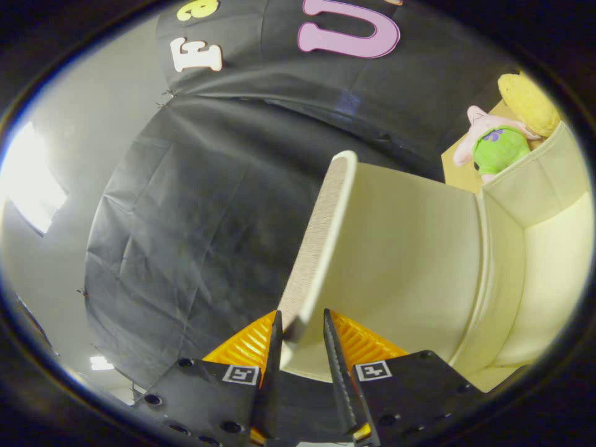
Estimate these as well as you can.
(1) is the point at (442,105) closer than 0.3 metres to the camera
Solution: No.
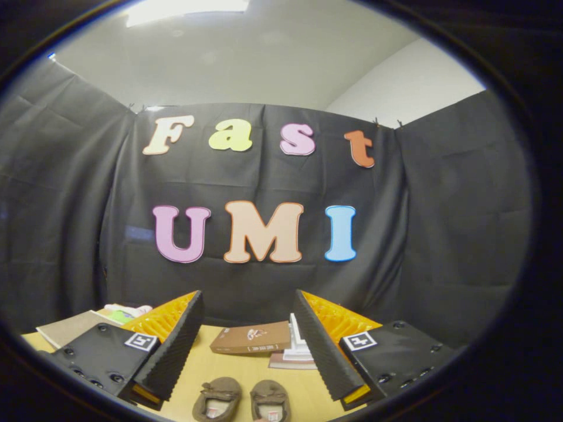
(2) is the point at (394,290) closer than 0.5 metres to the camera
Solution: No.
